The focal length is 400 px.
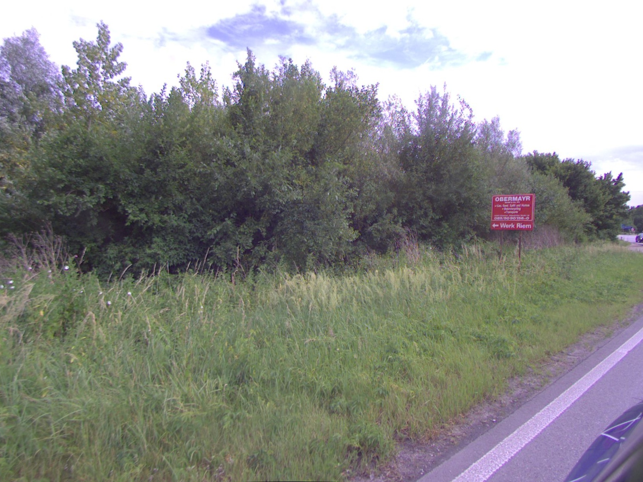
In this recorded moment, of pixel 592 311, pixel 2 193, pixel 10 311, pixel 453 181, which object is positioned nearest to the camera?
pixel 10 311

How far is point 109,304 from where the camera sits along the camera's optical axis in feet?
18.6

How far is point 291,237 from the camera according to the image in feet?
33.9

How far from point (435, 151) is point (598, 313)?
1072cm

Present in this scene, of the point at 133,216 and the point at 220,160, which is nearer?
the point at 133,216

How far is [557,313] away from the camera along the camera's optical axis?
7.49 meters

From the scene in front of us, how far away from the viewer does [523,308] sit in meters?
7.77

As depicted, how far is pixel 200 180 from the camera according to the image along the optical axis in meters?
11.4

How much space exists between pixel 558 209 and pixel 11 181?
29.6 meters

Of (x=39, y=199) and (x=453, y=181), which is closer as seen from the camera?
(x=39, y=199)

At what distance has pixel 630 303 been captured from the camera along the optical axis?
29.2 feet

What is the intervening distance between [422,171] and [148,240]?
11.7 m

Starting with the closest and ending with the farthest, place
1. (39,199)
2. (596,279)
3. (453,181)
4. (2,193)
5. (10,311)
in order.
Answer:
1. (10,311)
2. (39,199)
3. (2,193)
4. (596,279)
5. (453,181)

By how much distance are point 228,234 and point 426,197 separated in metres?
10.2

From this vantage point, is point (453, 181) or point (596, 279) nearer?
point (596, 279)

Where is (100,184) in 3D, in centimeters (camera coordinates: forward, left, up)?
(922, 532, 131)

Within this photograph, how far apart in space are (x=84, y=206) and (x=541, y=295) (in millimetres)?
10992

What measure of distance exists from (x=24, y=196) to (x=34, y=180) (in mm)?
1338

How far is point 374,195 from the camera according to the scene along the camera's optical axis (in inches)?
623

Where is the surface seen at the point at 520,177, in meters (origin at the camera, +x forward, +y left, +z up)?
(20.67, -9.89, 3.06)

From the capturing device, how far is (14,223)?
10058 mm

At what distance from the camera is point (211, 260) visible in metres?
9.83

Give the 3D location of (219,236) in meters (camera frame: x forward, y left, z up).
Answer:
(11.73, 3.05, 0.12)
